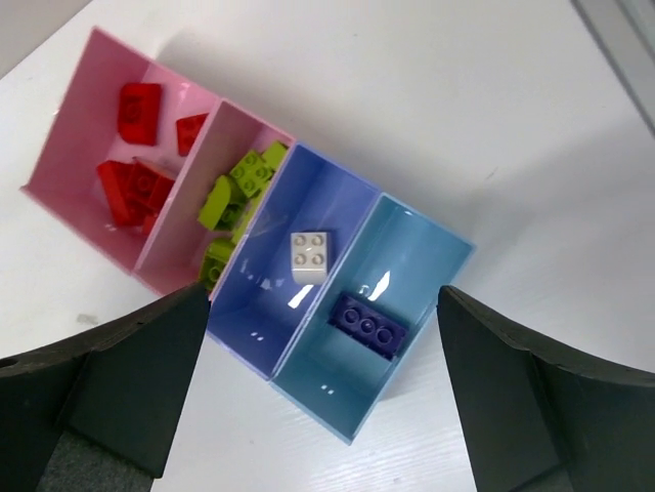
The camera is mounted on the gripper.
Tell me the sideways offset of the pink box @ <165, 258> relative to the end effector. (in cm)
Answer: It's 15.0 centimeters to the left.
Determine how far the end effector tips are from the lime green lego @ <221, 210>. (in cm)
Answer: About 23.1 centimeters.
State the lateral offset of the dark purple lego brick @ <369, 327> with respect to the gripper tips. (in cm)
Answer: Around 3.4 centimeters to the right.
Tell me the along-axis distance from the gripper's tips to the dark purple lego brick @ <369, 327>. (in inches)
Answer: Estimated 3.4 inches.
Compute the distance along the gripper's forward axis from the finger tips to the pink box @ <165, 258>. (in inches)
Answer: I'd say 5.5 inches.
